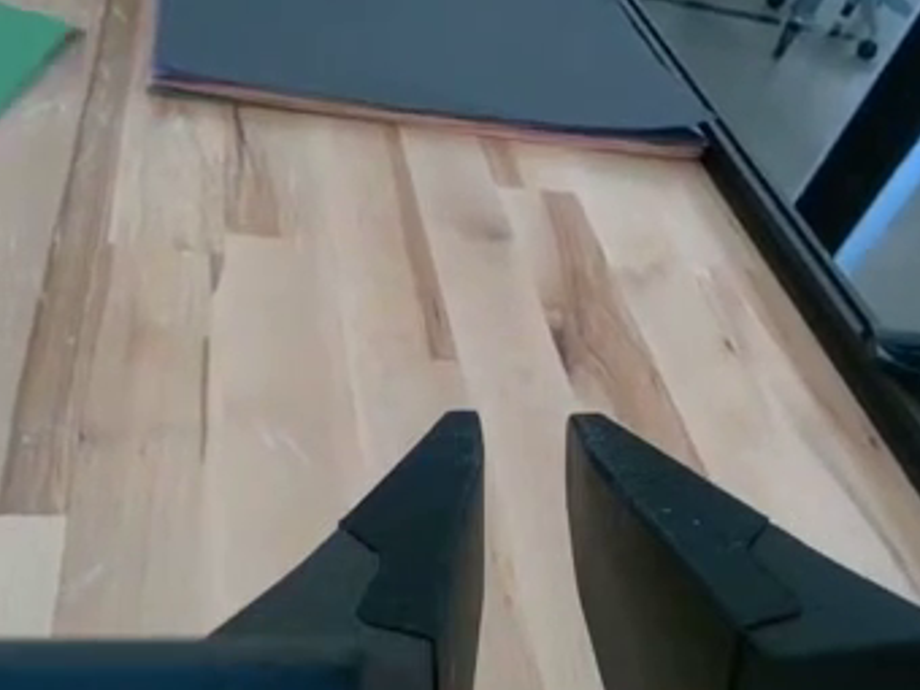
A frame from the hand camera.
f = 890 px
[INFO] gap fingertips the dark grey sheet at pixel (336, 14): 43.8 cm
